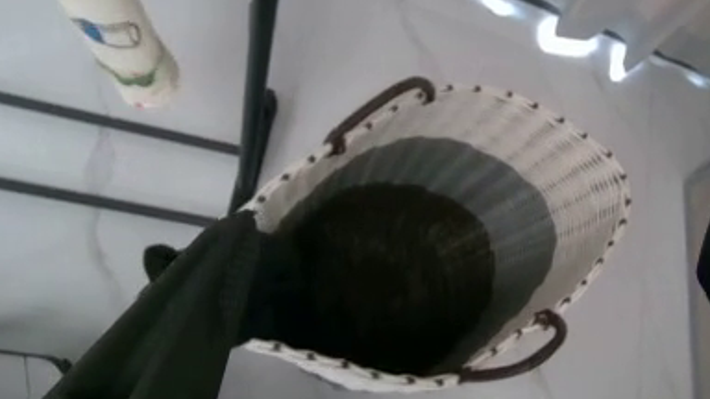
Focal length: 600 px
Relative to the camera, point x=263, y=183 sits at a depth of 111.9 cm.
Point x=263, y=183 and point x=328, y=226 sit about 15.1 cm from each other.
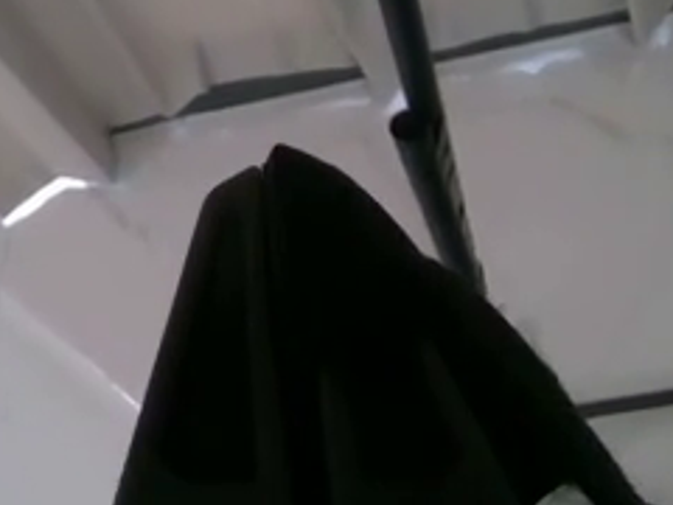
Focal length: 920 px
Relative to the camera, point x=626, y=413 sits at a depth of 120.0 cm.
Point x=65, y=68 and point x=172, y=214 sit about 30.9 cm from each other.
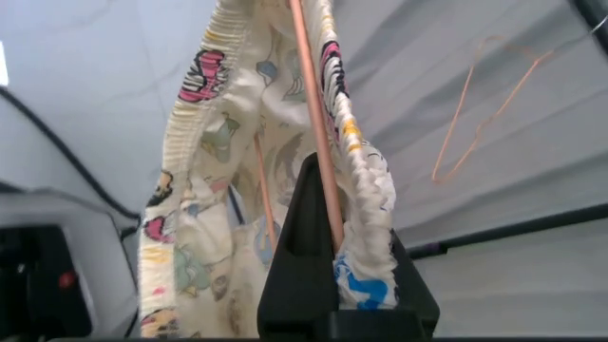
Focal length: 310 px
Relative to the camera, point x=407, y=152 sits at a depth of 146.6 cm.
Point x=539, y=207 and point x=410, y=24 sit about 89.1 cm from each other.
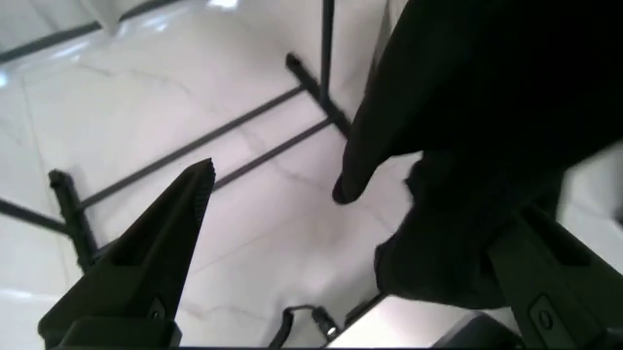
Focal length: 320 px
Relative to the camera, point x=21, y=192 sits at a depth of 81.8 cm.
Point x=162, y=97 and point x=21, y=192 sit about 43.6 cm from each other.
